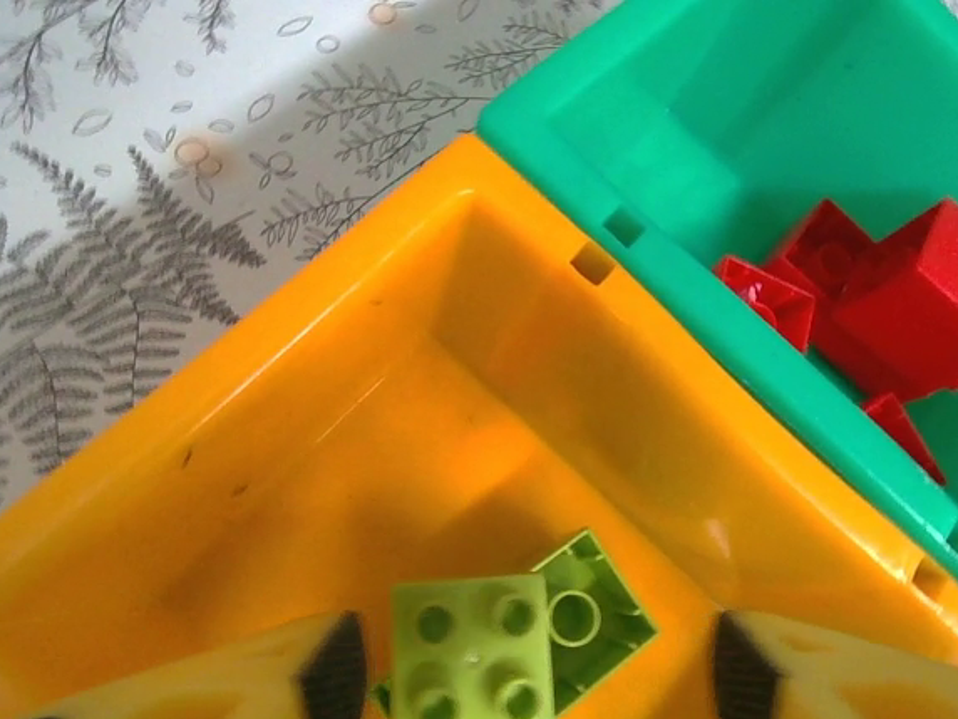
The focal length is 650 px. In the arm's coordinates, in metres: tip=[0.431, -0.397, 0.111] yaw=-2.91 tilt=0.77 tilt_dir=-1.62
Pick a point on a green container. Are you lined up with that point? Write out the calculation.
Green container: at (722, 101)
Where the gripper would land if lowered straight down: (487, 629)
Error right in the image: about 0.080 m
Error up in the image: about 0.158 m
Image right, in the arm's axes = (cos(yaw), sin(yaw)) = (cos(-2.91), sin(-2.91)) = (-0.973, -0.230)
Image up, in the arm's axes = (-sin(yaw), cos(yaw)) = (0.230, -0.973)
Move = error right * image right + error up * image up = 0.080 * (-0.973, -0.230) + 0.158 * (0.230, -0.973) = (-0.042, -0.172) m
Goal = tip + move = (0.431, -0.397) + (-0.042, -0.172) = (0.389, -0.569) m
Distance to move = sqrt((-0.042)^2 + (-0.172)^2) = 0.177 m
Lined up (within 0.02 m)? 0.177 >= 0.02, so no
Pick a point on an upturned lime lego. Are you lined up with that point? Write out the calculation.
Upturned lime lego: at (602, 624)
Where the gripper would land if lowered straight down: (487, 629)
Error right in the image: about 0.034 m
Error up in the image: about -0.001 m
Image right, in the arm's axes = (cos(yaw), sin(yaw)) = (cos(-2.91), sin(-2.91)) = (-0.973, -0.230)
Image up, in the arm's axes = (-sin(yaw), cos(yaw)) = (0.230, -0.973)
Move = error right * image right + error up * image up = 0.034 * (-0.973, -0.230) + (-0.001) * (0.230, -0.973) = (-0.033, -0.007) m
Goal = tip + move = (0.431, -0.397) + (-0.033, -0.007) = (0.398, -0.404) m
Distance to move = sqrt((-0.033)^2 + (-0.007)^2) = 0.034 m
Lined up (within 0.02 m)? 0.034 >= 0.02, so no
